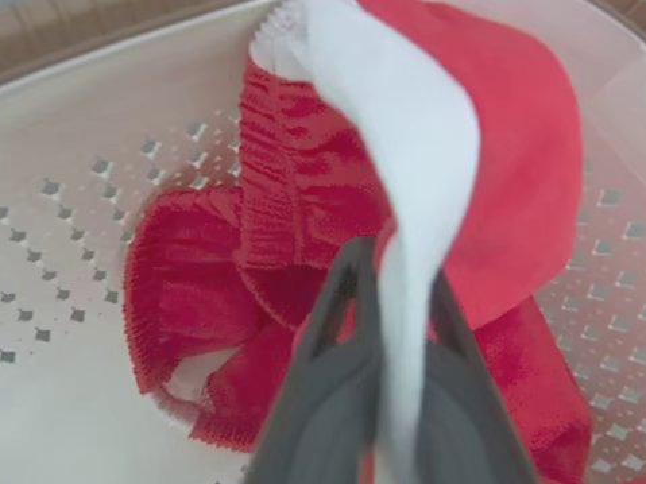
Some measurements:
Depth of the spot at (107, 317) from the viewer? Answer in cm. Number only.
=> 25.6
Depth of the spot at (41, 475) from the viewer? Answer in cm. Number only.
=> 25.9
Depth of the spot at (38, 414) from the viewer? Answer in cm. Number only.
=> 26.3
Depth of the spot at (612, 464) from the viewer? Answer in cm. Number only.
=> 22.0
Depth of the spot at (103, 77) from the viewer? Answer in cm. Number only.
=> 15.6
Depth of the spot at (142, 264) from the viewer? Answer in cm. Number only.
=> 21.8
